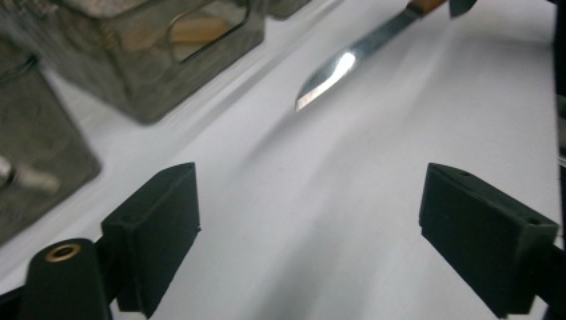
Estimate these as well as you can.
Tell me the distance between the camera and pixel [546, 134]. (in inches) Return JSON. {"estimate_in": 9.3}
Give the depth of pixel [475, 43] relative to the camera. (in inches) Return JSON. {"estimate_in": 12.3}
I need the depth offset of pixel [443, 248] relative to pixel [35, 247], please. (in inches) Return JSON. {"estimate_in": -2.6}
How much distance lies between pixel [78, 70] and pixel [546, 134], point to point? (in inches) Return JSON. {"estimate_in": 14.2}
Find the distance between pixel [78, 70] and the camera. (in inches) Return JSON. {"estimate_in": 7.8}
